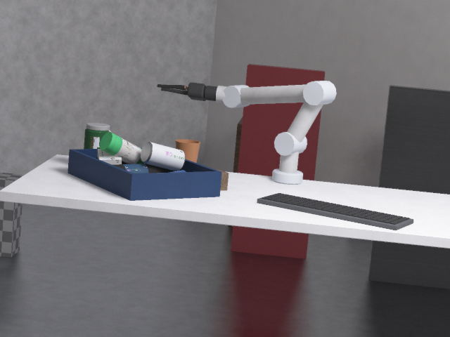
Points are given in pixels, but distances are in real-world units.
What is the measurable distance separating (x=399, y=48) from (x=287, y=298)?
1680 mm

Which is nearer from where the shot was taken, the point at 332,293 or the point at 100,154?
the point at 100,154

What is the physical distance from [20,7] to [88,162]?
3.143m

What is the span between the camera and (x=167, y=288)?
4.967 metres

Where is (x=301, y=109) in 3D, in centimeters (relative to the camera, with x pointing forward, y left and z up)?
(367.2, -24.3, 18.5)

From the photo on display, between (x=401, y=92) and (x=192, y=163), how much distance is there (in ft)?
6.429

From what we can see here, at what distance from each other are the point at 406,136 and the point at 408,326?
950 millimetres

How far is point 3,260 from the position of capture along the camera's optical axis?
5195mm

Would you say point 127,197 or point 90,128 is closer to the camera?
point 127,197

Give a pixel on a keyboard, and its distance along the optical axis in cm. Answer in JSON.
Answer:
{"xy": [336, 211], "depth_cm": 326.8}

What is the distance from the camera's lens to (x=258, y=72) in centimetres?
555.5

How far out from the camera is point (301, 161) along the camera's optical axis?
5.606 metres

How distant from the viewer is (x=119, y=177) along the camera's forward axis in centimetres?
330.0

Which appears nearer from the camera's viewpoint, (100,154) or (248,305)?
(100,154)

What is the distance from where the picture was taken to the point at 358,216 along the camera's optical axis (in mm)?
3228

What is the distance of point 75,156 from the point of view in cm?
353.1

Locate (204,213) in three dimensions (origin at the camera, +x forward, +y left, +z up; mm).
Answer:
(3192, 55, -124)

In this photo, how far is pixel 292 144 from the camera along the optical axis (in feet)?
12.097
